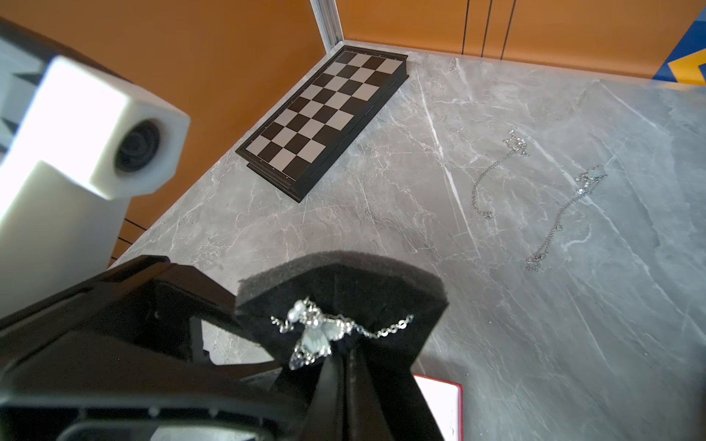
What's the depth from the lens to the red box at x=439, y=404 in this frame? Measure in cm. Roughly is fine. The depth is 23 cm.
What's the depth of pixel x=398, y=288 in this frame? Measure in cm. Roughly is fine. The depth is 8 cm.
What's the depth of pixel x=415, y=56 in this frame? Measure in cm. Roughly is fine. The depth is 50 cm.
